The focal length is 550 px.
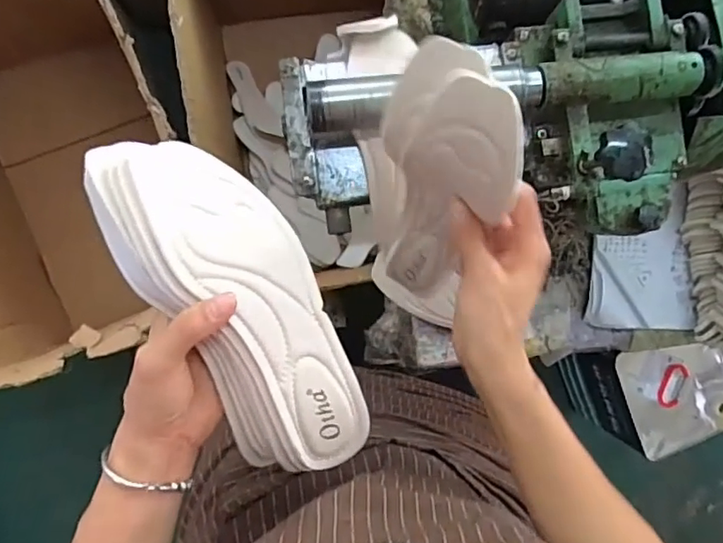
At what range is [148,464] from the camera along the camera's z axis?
33.5 cm

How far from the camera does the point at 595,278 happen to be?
662 mm

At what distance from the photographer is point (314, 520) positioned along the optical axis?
321 millimetres

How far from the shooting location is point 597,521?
13.06 inches

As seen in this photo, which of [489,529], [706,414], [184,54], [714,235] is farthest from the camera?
[706,414]

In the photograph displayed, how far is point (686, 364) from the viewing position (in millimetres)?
1072

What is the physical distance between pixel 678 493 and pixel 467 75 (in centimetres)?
155.4

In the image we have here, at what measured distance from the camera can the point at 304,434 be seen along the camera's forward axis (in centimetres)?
34.0

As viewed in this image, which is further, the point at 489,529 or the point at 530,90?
the point at 530,90

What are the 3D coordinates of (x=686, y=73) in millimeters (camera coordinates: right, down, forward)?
(257, -157, 411)

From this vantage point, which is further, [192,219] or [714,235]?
[714,235]

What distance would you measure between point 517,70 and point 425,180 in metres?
0.120

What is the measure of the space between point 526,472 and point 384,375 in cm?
33.5

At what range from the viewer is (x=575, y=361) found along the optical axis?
125.2 centimetres

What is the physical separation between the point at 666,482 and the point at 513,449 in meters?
1.337

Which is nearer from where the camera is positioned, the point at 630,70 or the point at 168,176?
the point at 168,176

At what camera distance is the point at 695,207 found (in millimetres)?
660

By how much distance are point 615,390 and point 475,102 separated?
0.981m

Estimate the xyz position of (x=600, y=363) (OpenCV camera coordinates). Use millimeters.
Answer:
(498, 190, 1109)

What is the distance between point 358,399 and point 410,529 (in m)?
0.081

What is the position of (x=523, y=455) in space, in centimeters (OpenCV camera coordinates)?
(10.5, 11.9, 35.1)

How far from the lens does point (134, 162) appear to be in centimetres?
31.8

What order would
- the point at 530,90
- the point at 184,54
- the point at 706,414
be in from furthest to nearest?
the point at 706,414 > the point at 184,54 > the point at 530,90
